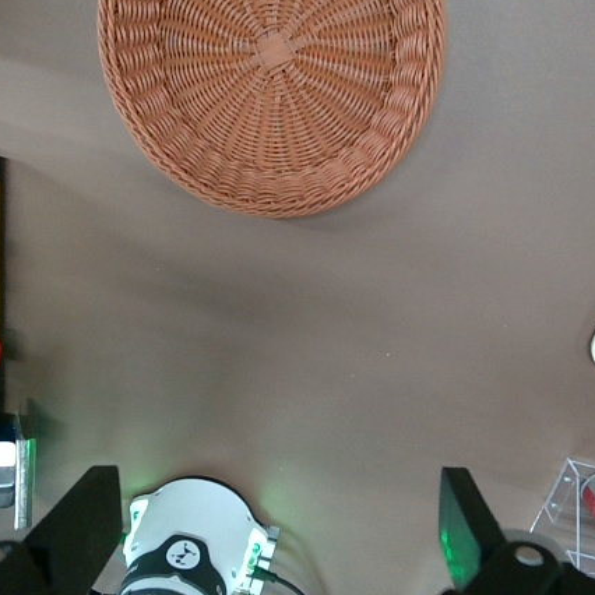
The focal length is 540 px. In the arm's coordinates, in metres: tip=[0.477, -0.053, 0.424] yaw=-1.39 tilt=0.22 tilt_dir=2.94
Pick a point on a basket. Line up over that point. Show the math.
Basket: at (273, 83)
Spot straight below the gripper: (343, 204)
Offset right in the picture: about -0.066 m
Offset up in the picture: about 0.117 m
Picture right, in the arm's axes = (cos(yaw), sin(yaw)) = (cos(-1.39), sin(-1.39)) = (0.180, -0.984)
Picture up, in the arm's axes = (-sin(yaw), cos(yaw)) = (0.984, 0.180)
Move = offset right * picture right + offset up * picture up = -0.066 * (0.180, -0.984) + 0.117 * (0.984, 0.180) = (0.103, 0.086) m
Target = tip + move = (0.477, -0.053) + (0.103, 0.086) = (0.580, 0.033) m
Length of the move = sqrt(0.103^2 + 0.086^2) = 0.134 m
Lined up before moving (within 0.02 m)? 0.134 >= 0.02, so no
